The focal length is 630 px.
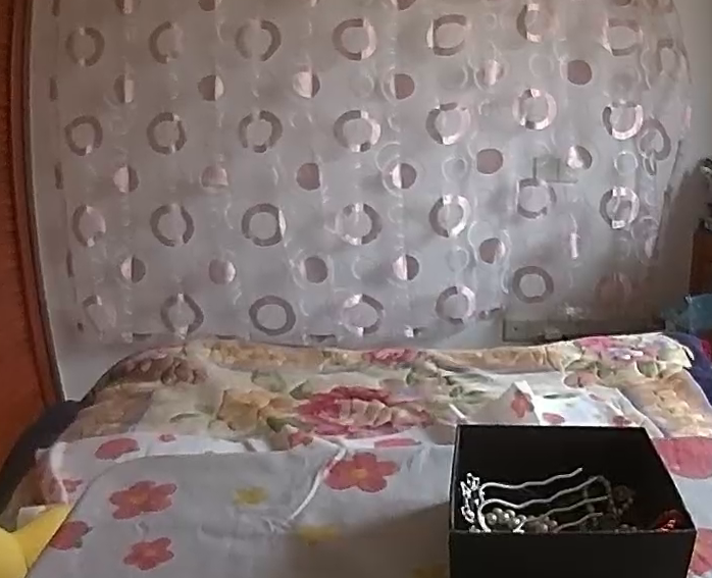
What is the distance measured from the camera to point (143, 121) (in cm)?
205.2

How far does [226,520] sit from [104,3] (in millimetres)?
2127

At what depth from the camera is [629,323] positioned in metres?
2.201

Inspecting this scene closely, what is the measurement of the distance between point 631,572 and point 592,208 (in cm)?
203.1

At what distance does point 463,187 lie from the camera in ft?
6.994

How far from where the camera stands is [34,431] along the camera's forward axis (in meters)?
1.119

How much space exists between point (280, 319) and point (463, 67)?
3.515 feet

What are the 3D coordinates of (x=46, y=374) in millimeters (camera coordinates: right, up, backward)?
(-687, -150, -1257)

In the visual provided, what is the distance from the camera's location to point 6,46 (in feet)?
3.477

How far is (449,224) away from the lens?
2.161m

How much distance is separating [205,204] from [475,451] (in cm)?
187.4

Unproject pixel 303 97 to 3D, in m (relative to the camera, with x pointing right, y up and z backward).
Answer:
(-0.193, 0.650, -2.055)

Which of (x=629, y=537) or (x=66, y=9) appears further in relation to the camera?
(x=66, y=9)

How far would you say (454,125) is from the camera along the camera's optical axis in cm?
208.0

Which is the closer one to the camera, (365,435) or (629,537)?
(629,537)

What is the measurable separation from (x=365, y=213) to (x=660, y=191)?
107.0 centimetres

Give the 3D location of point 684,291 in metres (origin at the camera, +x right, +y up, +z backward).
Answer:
(1.255, 0.033, -2.195)

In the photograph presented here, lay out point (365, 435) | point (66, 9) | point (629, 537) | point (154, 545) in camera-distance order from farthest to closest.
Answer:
point (66, 9)
point (365, 435)
point (154, 545)
point (629, 537)

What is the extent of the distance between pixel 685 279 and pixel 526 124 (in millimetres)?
865

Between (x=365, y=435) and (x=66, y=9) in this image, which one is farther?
(x=66, y=9)

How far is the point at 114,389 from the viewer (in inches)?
50.96

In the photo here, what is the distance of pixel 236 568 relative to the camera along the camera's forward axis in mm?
348

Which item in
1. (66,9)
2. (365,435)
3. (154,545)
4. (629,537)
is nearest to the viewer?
(629,537)
